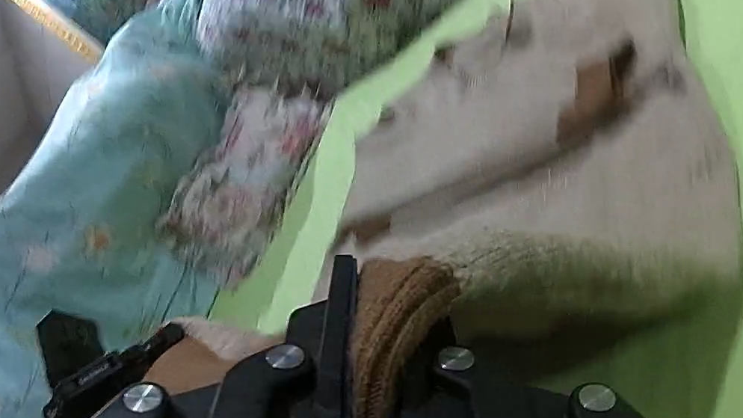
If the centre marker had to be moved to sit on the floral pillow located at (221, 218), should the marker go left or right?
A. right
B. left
B
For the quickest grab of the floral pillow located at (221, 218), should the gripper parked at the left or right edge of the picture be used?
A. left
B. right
A
